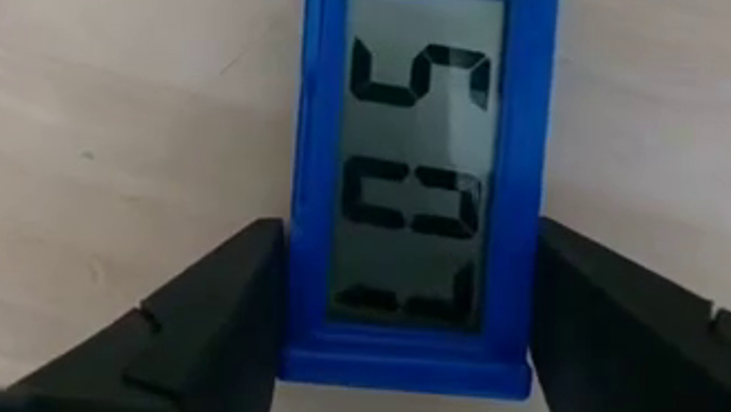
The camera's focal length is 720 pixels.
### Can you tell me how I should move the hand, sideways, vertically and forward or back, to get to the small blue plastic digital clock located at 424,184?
right by 0.2 centimeters, up by 1.4 centimeters, back by 0.7 centimeters

